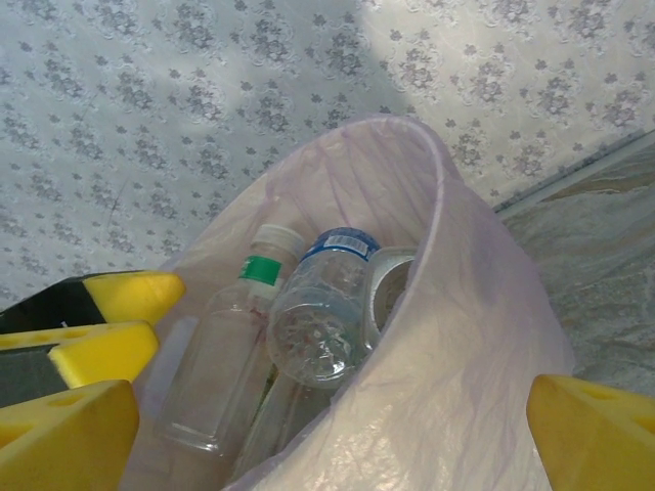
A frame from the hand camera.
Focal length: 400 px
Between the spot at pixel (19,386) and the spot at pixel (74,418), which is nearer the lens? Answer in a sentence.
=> From the camera's viewpoint, the closer of the spot at pixel (74,418) and the spot at pixel (19,386) is the spot at pixel (74,418).
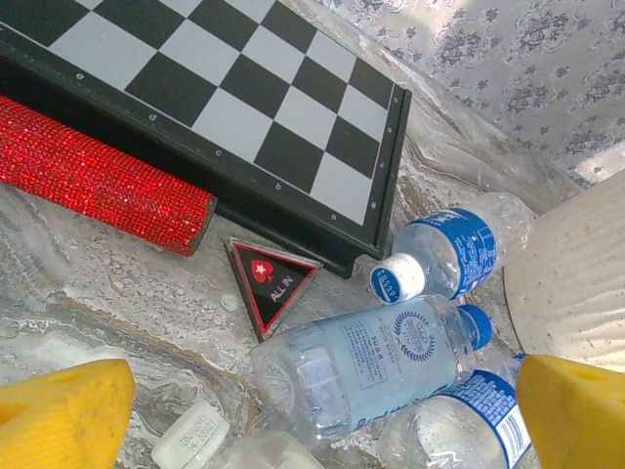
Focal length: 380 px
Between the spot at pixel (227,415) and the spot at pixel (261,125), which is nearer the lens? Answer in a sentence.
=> From the camera's viewpoint, the closer of the spot at pixel (261,125) and the spot at pixel (227,415) is the spot at pixel (227,415).
